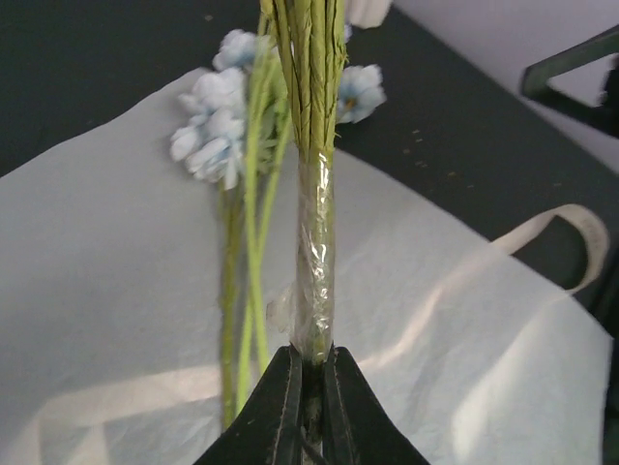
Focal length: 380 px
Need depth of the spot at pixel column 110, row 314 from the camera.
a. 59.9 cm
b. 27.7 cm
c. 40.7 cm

b

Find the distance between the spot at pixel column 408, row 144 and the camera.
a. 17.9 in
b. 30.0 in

a

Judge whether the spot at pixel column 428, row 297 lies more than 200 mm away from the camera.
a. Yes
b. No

a

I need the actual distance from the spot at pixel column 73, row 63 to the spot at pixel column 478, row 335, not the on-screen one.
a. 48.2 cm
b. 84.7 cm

a

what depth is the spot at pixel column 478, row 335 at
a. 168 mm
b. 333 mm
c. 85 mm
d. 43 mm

b

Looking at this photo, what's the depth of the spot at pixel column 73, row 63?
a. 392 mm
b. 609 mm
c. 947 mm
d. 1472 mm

a

